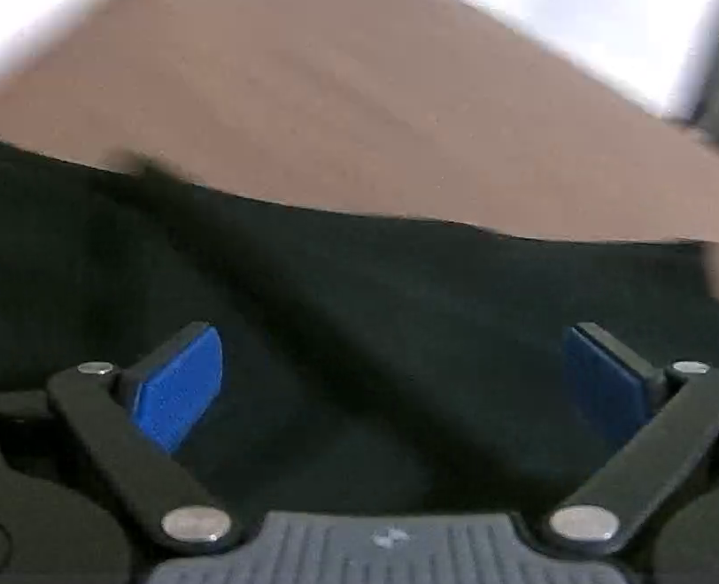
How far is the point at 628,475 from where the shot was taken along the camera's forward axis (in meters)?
0.073

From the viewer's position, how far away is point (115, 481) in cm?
7.4

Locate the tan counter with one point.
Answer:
[379,75]

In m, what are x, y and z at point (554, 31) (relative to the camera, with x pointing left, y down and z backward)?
(-0.270, -0.356, -0.832)

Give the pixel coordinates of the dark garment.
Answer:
(25, 252)

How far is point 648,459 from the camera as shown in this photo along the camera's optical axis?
0.076 m

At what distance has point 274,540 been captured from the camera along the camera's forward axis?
0.218 ft

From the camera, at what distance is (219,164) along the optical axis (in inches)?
17.36

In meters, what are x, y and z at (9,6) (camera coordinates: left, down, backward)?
(0.251, -0.193, -0.387)

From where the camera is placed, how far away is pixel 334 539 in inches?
2.63

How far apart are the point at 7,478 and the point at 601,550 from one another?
68 mm

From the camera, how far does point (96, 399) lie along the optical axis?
0.092m

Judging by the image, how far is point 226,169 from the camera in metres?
0.441
